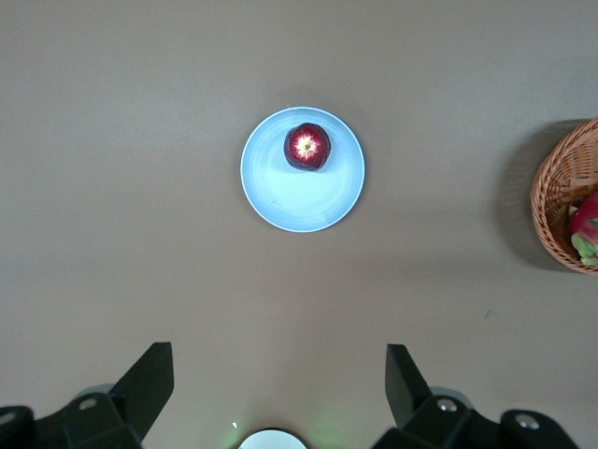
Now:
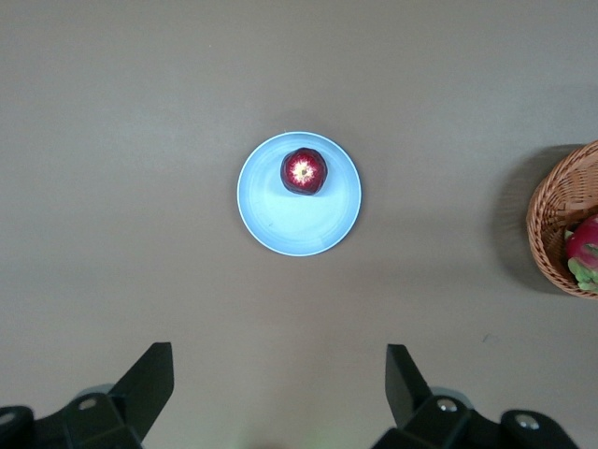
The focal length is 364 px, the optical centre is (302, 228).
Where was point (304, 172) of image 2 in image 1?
[307, 147]
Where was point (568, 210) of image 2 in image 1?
[573, 186]
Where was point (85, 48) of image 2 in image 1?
[86, 22]
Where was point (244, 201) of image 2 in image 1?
[247, 178]
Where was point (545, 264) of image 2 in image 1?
[548, 239]
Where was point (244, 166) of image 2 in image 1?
[247, 143]
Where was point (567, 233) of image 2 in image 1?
[571, 209]
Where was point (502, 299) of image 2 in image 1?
[504, 276]
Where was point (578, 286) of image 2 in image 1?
[581, 262]
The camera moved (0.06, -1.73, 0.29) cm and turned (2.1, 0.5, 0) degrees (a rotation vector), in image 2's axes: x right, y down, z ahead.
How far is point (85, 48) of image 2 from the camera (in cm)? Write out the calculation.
In image 1: (86, 22)
Lens distortion: small
Without the rotation = (86, 22) rotated by (-2.1, -0.5, 0) degrees = (86, 38)
Disparity in y = 38 - 48 = -10 px
Pixels from centre = 38 - 228 = -190 px
Depth = (focal length * move down - pixels from centre * move ahead) / disparity = (364 * (-1.73) - (-190) * 0.29) / (-10) = (-629.72 - (-55.1)) / (-10) = -574.62 / (-10) = 57.5 cm
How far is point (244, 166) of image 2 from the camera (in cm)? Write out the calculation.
In image 1: (247, 143)
Lens distortion: small
Without the rotation = (247, 143) rotated by (-2.1, -0.5, 0) degrees = (244, 157)
Disparity in y = 157 - 166 = -9 px, too small to triangulate
Estimated depth: about 57.8 cm
